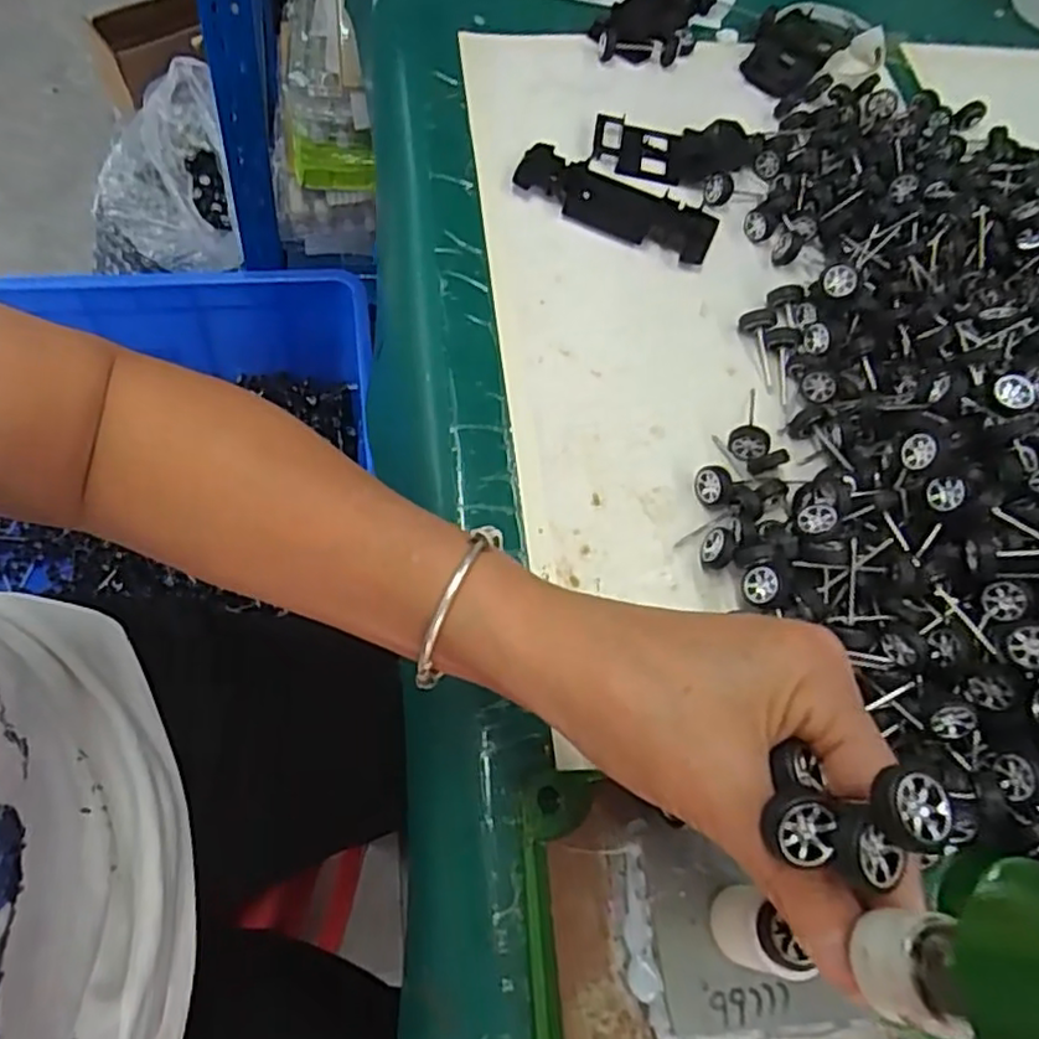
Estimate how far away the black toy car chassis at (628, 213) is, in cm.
47.5
